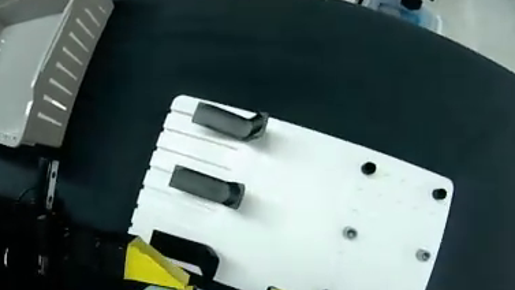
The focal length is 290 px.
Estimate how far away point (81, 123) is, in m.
0.312
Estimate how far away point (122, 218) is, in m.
0.288
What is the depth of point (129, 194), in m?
0.289
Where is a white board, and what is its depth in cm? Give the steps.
Pixel: (310, 193)
Endpoints: (268, 287), (317, 133)
Apparent span = sqrt((317 - 268)^2 + (287 - 133)^2) = 162 px
Actual span ≈ 14.8 cm
Distance from the camera = focal length * actual span / apparent span = 290 * 14.8 / 162 = 26.5 cm
